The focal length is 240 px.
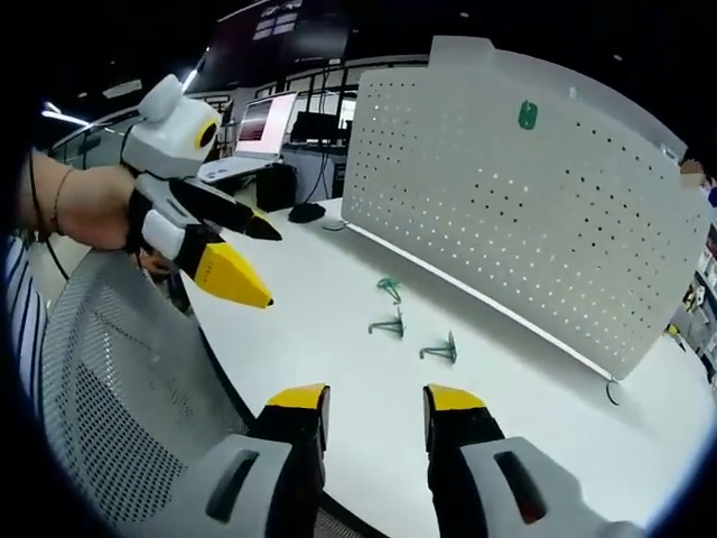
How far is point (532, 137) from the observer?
9.28 inches

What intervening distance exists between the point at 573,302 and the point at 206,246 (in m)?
0.44

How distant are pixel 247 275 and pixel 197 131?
12.2 cm

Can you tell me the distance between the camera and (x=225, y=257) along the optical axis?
0.11m

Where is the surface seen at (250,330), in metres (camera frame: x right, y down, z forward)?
(-0.151, 0.068, 0.259)

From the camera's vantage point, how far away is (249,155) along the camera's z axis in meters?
0.69

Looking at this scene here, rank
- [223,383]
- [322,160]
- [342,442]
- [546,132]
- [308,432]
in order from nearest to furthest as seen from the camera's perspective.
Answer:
[308,432], [342,442], [223,383], [546,132], [322,160]

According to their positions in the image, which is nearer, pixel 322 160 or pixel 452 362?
pixel 452 362

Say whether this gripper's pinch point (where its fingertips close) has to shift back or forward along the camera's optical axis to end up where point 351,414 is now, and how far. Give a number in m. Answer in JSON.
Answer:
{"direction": "forward", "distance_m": 0.069}

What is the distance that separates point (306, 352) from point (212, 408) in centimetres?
12.7

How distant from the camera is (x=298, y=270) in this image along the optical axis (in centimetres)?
38.0

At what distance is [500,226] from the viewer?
32.5 cm

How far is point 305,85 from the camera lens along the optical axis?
402.0cm

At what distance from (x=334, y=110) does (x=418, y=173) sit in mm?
4837

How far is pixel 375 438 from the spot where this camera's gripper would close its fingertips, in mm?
107

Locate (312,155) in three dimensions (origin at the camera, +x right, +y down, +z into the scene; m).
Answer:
(-0.636, -1.256, 2.202)

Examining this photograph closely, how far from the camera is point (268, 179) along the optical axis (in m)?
2.30

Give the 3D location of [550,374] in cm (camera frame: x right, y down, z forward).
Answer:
(26.0, 14.6, 25.1)

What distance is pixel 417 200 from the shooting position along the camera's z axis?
1.341ft

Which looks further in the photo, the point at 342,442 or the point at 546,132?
the point at 546,132

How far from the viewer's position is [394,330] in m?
0.30

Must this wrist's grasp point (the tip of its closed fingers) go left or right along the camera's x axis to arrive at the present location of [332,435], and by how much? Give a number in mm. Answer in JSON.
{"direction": "left", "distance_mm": 48}

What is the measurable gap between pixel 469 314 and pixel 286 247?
0.35m

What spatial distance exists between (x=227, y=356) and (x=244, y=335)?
3.7 centimetres

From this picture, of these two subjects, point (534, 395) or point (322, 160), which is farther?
point (322, 160)

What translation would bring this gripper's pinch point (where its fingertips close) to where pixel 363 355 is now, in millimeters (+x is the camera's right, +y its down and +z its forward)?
(-22, 37, 132)

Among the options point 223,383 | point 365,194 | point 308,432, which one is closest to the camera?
point 308,432
